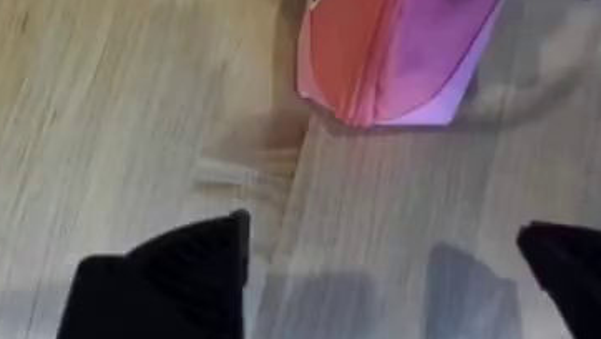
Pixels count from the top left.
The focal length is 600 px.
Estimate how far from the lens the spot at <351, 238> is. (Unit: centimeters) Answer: 28.4
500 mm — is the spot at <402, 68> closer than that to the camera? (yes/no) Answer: yes
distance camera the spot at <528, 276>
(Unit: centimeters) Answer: 29.2
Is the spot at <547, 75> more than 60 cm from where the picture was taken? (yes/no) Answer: no
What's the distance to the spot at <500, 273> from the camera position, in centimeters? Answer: 29.1
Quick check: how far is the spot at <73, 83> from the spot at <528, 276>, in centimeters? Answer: 23.4
